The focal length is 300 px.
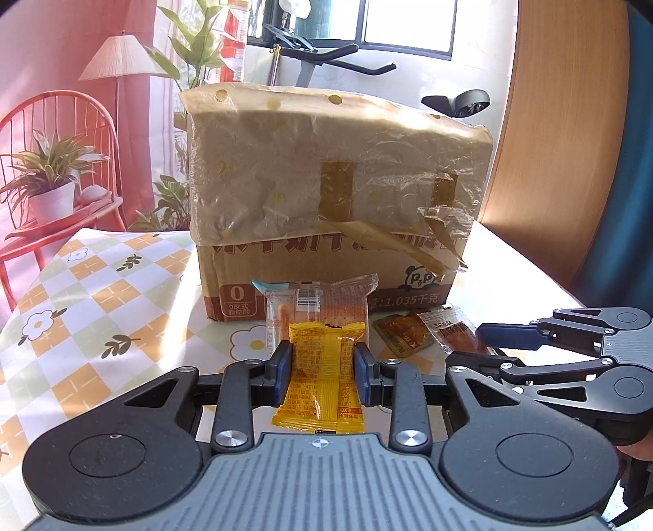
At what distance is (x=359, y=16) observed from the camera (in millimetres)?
1119

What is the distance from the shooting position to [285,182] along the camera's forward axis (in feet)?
0.784

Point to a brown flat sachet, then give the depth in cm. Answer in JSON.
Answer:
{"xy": [402, 335], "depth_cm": 31.9}

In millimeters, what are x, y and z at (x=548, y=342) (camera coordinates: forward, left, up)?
(174, -168, -49)

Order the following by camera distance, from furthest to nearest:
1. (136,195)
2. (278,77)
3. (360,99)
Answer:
1. (278,77)
2. (136,195)
3. (360,99)

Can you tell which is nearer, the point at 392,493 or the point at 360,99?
the point at 392,493

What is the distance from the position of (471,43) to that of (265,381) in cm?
138.6

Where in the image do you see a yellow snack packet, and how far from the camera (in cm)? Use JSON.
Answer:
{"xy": [320, 382], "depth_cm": 13.3}

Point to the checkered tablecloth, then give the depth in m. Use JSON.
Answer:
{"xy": [102, 294], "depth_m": 0.323}

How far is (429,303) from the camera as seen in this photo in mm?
358

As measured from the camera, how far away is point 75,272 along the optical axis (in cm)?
35.4

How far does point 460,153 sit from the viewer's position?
9.96 inches

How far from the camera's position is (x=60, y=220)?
560 mm

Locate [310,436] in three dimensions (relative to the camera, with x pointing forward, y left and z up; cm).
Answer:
(6.1, 0.2, -3.6)

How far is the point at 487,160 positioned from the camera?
0.866 ft

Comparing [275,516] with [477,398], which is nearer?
[275,516]

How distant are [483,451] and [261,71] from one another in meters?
1.695

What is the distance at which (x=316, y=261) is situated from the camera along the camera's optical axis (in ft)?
0.950

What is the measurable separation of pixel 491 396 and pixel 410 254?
0.183 meters

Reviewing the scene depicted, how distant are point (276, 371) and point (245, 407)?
1.26 inches
